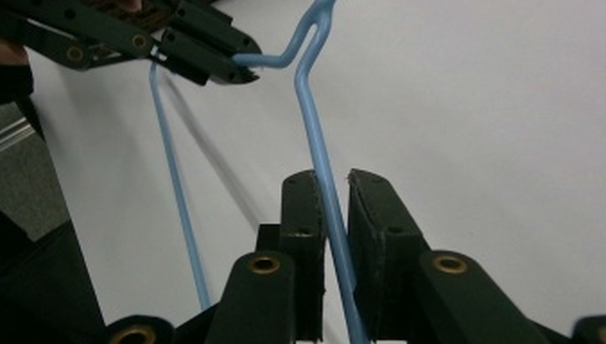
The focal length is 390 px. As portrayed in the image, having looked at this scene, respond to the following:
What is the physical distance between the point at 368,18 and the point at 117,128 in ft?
0.691

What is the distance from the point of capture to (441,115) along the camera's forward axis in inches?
9.92

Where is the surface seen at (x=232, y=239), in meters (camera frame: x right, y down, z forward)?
(-0.042, 0.040, 0.229)

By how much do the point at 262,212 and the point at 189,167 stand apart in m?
0.064

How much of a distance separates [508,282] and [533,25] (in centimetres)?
19.0

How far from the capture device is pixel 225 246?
0.228 m

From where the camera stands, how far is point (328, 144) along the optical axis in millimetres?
254

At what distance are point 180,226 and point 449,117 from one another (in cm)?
18.3

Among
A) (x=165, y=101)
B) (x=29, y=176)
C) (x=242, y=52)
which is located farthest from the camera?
(x=29, y=176)

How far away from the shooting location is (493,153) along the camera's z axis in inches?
9.16

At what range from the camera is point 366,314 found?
0.081 metres

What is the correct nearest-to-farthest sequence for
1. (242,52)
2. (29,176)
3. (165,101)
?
(242,52), (165,101), (29,176)

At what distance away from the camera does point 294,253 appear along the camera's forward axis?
0.251 ft

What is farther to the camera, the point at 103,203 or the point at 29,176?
the point at 29,176

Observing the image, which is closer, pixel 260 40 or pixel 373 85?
pixel 373 85

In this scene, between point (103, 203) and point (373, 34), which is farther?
point (373, 34)

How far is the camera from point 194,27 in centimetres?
15.6

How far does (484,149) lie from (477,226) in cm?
5.1

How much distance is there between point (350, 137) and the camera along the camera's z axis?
25.4 centimetres

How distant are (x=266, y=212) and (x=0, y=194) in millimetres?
1210

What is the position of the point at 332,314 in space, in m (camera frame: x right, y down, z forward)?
(0.015, 0.073, 0.200)

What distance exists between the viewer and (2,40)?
0.444 feet

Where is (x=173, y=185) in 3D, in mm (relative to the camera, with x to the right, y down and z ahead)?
(-86, 9, 256)
